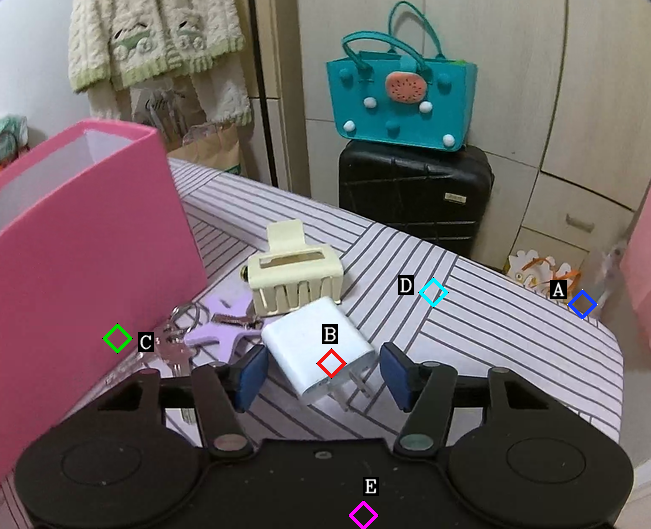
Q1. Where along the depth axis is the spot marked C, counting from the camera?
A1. Around 0.157 m.

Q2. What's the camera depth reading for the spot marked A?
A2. Somewhere near 0.699 m.

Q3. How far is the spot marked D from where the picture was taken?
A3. 0.200 m or so.

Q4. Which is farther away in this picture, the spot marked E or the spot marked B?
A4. The spot marked B, I'd say.

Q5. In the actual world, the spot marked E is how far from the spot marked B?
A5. The distance is about 0.106 m.

